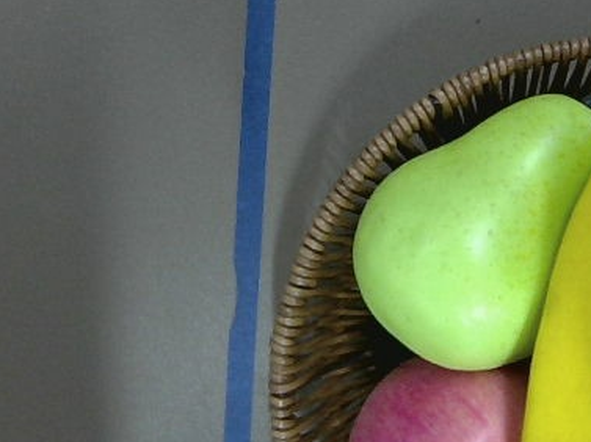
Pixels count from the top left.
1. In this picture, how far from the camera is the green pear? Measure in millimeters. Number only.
204
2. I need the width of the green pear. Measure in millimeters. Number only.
57
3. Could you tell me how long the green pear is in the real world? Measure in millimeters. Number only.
80
